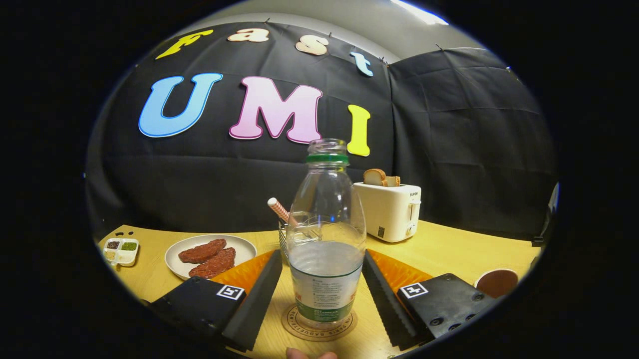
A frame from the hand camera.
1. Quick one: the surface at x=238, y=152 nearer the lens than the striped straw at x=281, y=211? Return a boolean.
False
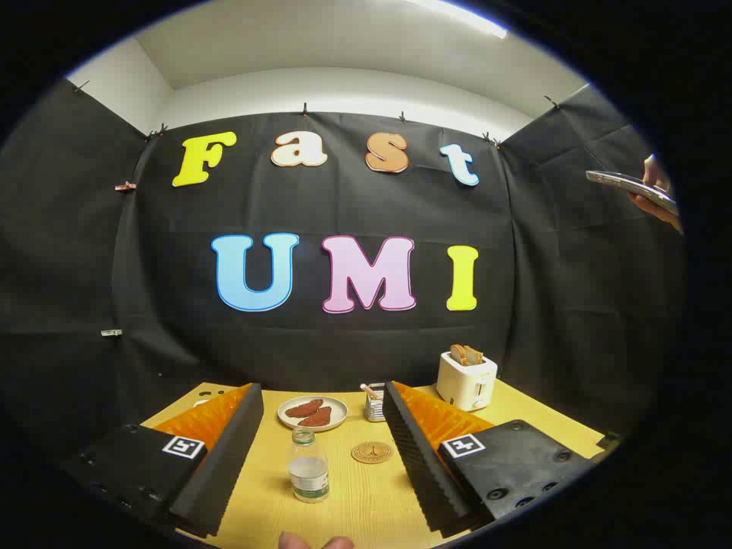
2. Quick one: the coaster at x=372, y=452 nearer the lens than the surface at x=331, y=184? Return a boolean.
True
